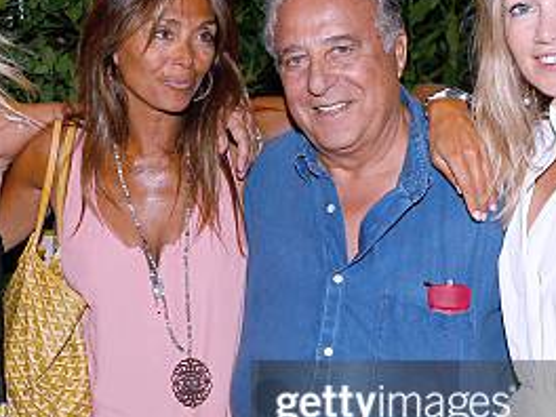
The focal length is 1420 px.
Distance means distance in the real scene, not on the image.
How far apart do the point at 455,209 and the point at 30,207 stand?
3.56 feet

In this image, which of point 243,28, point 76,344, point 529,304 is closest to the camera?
point 529,304

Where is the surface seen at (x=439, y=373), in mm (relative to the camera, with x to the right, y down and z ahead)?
(335, 346, 3004)

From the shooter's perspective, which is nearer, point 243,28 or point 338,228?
point 338,228

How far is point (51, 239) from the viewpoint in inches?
132

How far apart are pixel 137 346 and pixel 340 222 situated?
22.9 inches

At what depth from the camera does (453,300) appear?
297 cm

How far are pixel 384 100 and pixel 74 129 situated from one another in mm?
825

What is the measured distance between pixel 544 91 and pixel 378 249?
1.75ft

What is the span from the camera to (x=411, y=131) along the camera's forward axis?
3163 millimetres

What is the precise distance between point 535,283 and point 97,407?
1.18 metres

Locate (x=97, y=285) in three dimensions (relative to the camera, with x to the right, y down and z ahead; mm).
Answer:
(-422, 180, 3317)

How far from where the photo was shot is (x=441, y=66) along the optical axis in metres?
5.81

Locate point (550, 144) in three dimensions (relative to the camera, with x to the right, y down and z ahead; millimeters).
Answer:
(524, -123, 2827)

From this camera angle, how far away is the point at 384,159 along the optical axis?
10.3 ft

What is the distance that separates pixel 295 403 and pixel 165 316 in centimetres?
42

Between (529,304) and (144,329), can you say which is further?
(144,329)

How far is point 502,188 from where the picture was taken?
292cm

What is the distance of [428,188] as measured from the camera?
3.04 metres

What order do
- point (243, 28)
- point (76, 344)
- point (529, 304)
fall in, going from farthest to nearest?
point (243, 28), point (76, 344), point (529, 304)

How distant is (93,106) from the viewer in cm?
351

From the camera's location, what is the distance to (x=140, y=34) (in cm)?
343

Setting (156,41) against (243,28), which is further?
(243,28)
